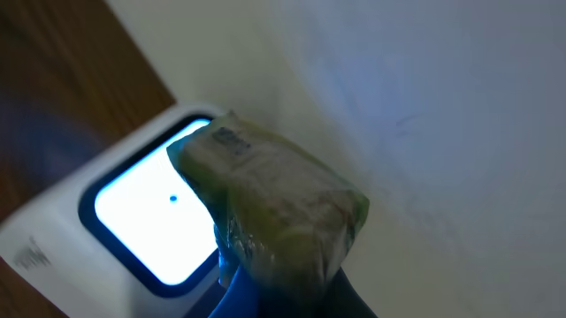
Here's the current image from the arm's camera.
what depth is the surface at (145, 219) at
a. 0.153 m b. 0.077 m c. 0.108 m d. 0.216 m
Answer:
a. 0.153 m
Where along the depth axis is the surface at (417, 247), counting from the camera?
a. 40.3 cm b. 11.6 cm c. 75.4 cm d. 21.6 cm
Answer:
d. 21.6 cm
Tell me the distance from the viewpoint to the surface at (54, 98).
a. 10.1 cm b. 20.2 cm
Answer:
b. 20.2 cm
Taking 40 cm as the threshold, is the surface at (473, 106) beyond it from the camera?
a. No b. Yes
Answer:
a. No
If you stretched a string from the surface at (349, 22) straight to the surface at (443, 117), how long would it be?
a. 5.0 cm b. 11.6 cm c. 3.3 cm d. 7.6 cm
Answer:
d. 7.6 cm
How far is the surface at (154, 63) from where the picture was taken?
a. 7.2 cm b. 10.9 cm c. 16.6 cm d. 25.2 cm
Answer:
d. 25.2 cm
